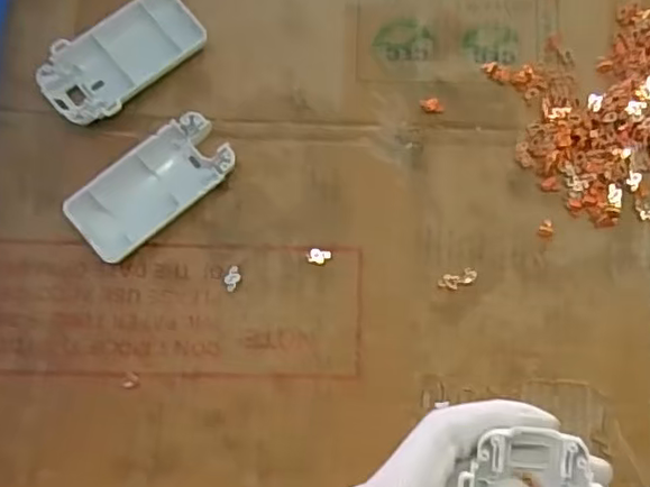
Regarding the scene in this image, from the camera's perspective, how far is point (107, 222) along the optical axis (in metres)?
0.404

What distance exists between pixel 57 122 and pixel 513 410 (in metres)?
0.313

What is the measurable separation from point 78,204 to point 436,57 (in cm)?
22.8

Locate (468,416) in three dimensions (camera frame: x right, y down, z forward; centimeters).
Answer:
(5.5, 6.7, 25.0)

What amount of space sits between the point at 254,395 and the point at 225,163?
0.445 ft

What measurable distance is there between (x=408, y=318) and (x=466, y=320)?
0.035 metres

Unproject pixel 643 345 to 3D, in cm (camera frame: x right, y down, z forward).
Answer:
(18.7, 6.0, 37.3)

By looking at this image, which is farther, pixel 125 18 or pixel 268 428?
pixel 125 18

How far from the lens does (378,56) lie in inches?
16.74

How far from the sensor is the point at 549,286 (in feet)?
1.269

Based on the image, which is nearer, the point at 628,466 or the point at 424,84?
the point at 628,466

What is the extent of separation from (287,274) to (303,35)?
5.86 inches

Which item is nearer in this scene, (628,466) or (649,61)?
(628,466)

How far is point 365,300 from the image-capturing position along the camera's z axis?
394 millimetres

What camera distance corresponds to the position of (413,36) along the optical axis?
0.427 m

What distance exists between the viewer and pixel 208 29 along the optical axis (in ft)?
1.420

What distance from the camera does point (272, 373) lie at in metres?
0.392

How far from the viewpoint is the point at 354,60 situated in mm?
427

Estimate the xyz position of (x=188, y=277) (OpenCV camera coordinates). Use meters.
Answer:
(-0.079, 0.022, 0.407)

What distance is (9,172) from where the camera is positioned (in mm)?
418

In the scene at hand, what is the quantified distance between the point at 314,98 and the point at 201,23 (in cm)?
8.1
